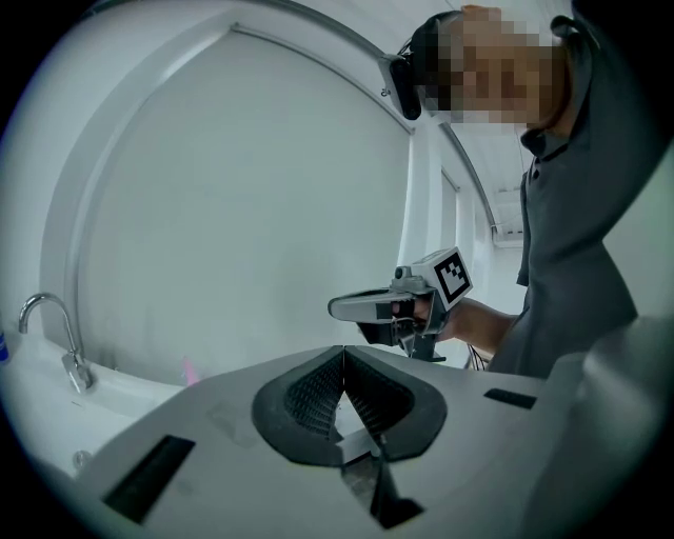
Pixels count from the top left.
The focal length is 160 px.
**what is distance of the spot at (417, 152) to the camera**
About 0.962 meters.

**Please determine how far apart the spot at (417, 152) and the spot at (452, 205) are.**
About 0.865 meters.

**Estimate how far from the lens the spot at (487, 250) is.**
About 2.051 meters.

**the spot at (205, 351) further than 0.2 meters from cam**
Yep.

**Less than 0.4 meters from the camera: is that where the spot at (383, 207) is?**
Nope.

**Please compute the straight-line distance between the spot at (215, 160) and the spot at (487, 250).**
About 3.316 meters.

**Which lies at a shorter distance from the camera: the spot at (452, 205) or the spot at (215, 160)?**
The spot at (215, 160).

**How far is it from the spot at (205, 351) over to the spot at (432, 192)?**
About 1.438 meters.

